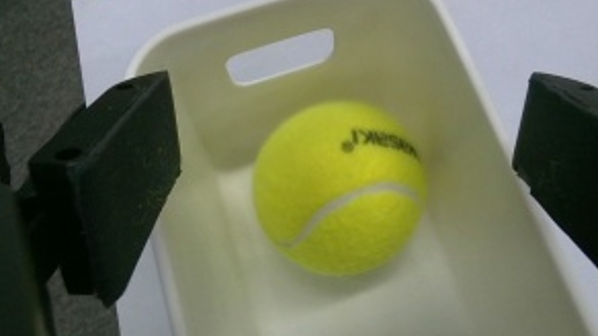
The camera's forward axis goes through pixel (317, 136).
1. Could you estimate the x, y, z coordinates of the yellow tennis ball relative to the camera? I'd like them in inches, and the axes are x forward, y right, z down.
(5.8, 0.3, 0.5)
